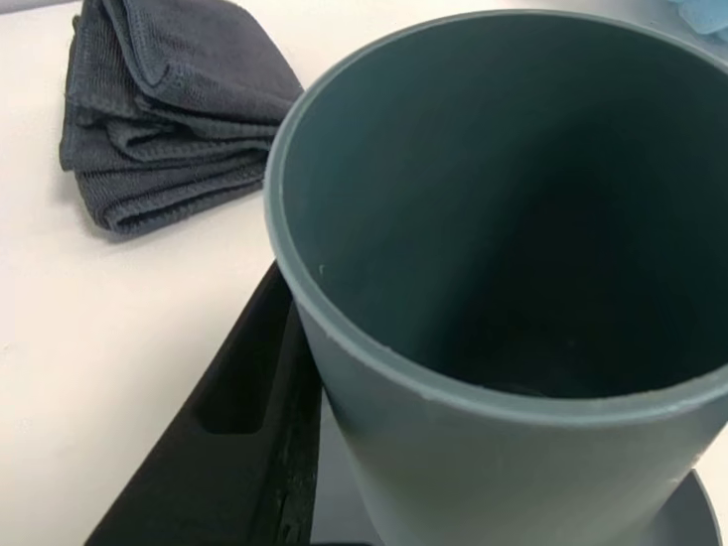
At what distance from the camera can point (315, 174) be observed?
0.314ft

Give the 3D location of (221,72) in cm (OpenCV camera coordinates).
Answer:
(-5.8, -8.4, 27.7)

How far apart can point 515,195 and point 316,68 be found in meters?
0.238

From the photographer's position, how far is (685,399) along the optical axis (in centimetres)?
5.8

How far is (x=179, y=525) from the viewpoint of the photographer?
0.070 meters

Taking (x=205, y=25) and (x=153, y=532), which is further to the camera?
(x=205, y=25)

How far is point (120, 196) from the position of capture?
0.267 meters

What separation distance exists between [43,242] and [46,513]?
0.381ft

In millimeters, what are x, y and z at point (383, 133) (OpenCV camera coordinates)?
(4, -23, 106)

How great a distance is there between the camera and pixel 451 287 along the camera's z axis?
14.4 cm

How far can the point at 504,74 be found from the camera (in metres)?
0.106

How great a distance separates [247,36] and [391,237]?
0.207 metres

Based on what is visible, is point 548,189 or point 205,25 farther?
point 205,25

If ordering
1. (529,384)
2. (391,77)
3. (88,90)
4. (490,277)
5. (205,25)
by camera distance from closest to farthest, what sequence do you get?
(391,77), (490,277), (529,384), (88,90), (205,25)

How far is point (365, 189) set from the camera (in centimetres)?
11.0

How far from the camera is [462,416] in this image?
0.203 ft

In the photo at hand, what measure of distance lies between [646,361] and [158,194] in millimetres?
209

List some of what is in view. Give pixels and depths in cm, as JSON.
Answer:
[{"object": "cup", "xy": [519, 493], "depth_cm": 7.2}]
